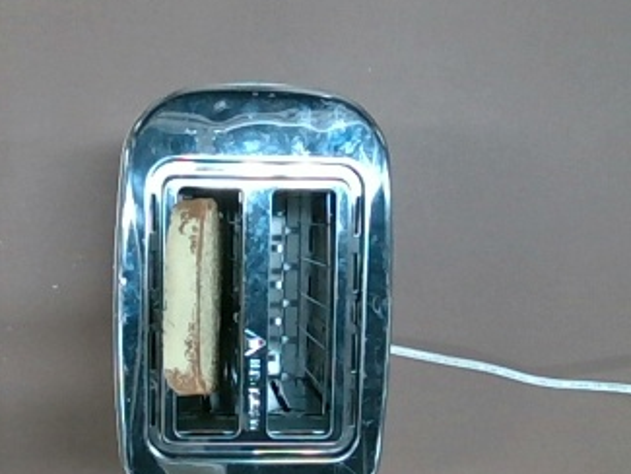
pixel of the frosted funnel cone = no frosted funnel cone visible
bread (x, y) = [189, 298]
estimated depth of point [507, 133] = 62.4 cm
